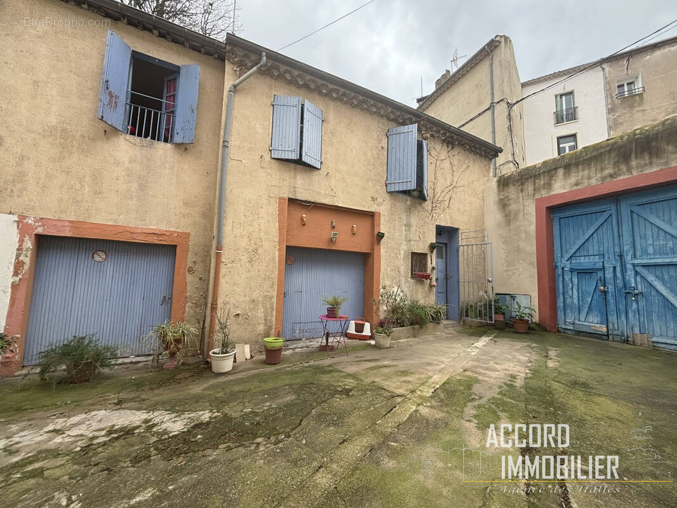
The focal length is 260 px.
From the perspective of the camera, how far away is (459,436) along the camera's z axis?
220 centimetres

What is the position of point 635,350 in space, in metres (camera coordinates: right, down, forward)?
(5.64, 1.84, 4.88)

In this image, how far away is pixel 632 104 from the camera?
41.7 feet

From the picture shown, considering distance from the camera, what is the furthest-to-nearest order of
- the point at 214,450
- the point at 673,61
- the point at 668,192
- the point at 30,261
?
the point at 673,61 → the point at 668,192 → the point at 30,261 → the point at 214,450

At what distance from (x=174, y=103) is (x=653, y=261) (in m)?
10.1

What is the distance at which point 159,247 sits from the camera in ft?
16.1

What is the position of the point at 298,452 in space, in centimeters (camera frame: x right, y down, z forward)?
(-31, 157, 203)

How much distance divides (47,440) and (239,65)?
20.4 feet

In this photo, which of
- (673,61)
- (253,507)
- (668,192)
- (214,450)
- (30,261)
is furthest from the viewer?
(673,61)

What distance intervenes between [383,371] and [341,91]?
6130 mm

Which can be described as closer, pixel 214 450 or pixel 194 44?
pixel 214 450

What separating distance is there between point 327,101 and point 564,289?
750cm

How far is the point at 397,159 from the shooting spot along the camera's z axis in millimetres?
6738

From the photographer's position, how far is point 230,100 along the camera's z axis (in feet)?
16.3

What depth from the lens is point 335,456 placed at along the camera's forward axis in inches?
78.0

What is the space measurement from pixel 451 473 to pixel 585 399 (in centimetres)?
225

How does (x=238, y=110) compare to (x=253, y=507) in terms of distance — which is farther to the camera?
(x=238, y=110)

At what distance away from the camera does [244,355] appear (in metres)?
4.61

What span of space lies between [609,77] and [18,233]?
22.9 metres

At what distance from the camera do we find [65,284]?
428cm

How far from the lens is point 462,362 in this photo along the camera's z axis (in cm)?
418

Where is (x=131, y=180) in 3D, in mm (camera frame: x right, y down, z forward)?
(-3717, -1315, 4602)

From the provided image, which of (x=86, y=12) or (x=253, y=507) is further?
(x=86, y=12)
